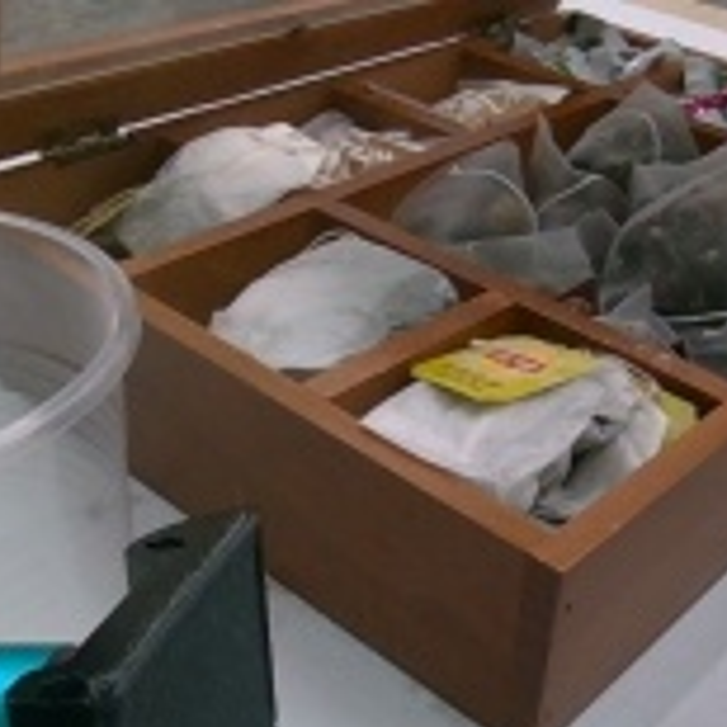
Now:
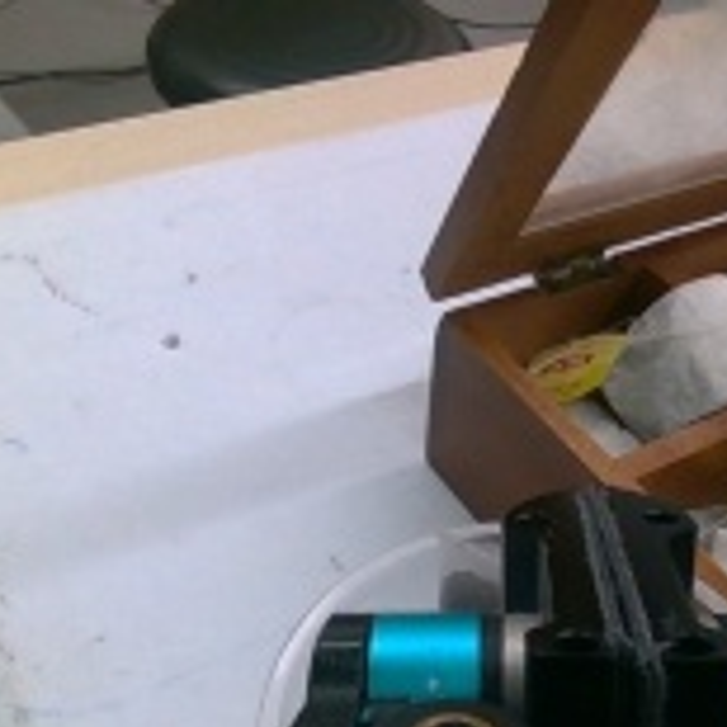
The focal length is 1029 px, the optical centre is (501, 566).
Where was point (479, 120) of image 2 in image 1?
hidden
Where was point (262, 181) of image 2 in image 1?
out of view
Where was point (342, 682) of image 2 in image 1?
on the gripper
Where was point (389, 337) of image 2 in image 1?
out of view
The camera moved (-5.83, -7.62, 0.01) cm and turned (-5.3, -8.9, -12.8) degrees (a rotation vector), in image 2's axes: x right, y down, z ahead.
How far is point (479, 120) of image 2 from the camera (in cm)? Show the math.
In image 1: hidden, so can't triangulate
Depth ~ 43.0 cm
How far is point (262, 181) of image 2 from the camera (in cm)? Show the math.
In image 1: out of view, so can't triangulate
Depth ~ 37.7 cm
